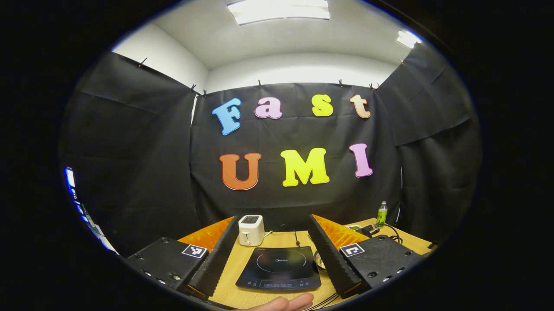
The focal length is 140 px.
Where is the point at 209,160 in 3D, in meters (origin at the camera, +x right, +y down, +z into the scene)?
(-0.501, 0.024, 0.970)

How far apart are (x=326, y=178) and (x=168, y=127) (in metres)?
1.229

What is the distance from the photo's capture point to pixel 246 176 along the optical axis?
962mm

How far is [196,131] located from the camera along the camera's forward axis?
1011mm

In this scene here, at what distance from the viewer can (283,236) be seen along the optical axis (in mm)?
718

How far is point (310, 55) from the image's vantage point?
1.589m

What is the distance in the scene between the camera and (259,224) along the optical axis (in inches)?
25.45

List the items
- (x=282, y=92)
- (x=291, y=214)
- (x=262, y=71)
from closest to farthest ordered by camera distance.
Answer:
(x=291, y=214) < (x=282, y=92) < (x=262, y=71)

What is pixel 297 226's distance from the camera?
85.1cm

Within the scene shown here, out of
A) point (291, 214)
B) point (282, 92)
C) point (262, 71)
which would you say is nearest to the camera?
point (291, 214)

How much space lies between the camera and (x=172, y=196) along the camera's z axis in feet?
2.324

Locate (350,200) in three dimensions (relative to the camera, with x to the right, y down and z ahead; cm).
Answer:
(54.8, 35.5, 85.7)

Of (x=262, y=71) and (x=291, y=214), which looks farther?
(x=262, y=71)

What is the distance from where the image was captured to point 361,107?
101.1 centimetres

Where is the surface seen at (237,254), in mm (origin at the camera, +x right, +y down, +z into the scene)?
(-181, 525, 486)

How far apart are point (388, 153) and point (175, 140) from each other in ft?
5.619

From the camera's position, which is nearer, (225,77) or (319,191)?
(319,191)

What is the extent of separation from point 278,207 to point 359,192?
0.612 m

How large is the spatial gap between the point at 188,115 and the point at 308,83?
1120mm

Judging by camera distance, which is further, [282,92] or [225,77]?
[225,77]

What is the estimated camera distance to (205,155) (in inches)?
38.41

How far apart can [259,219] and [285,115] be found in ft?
2.817

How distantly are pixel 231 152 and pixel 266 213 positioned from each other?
0.561 m
